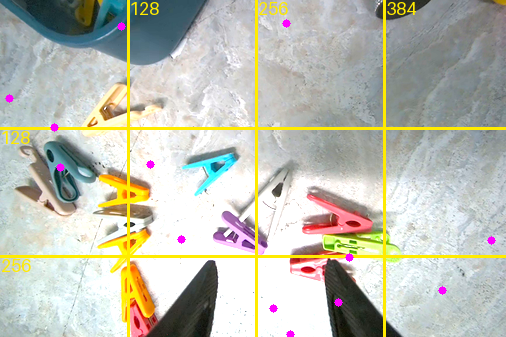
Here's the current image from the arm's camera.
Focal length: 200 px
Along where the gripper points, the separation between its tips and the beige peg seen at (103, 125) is 11.0 cm.
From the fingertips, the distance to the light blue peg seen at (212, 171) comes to 10.2 cm.
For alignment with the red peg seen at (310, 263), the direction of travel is right.
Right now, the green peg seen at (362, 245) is 9.8 cm from the gripper tips.
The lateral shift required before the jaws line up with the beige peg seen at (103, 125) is 14.8 cm to the left.
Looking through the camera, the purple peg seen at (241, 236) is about 17.1 cm away.
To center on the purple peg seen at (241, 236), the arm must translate left.
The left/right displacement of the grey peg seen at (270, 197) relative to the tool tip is 0.4 cm to the right.
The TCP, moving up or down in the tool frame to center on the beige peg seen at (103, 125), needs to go 3.3 cm up.
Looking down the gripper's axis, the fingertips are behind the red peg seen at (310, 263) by 5.0 cm.
